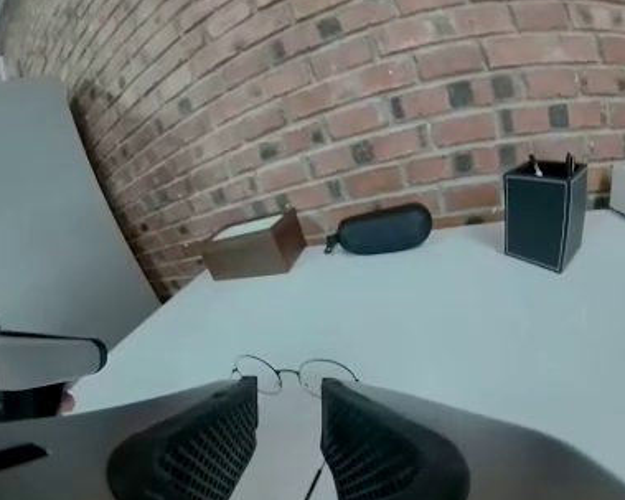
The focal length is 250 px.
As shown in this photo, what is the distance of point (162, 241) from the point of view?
2.402 feet

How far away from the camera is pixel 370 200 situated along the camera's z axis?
1.610ft

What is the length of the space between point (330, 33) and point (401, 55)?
129 mm

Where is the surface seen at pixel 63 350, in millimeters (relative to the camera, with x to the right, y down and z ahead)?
(-151, 61, 103)

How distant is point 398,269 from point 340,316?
125mm

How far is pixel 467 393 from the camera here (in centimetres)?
17.8

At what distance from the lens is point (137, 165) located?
620mm

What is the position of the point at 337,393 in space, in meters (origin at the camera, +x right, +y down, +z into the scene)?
(0.011, 0.059, 0.095)

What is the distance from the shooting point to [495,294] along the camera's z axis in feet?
0.871

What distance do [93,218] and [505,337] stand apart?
0.943m

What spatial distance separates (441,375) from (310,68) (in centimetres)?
50.3

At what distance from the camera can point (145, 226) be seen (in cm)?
72.6

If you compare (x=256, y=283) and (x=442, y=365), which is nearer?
(x=442, y=365)

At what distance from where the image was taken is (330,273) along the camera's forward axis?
0.431 meters

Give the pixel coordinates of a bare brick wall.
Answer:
(416, 32)

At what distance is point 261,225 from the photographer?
0.493m

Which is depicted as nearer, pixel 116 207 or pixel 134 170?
pixel 134 170

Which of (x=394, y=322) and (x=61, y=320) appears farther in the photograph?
(x=61, y=320)
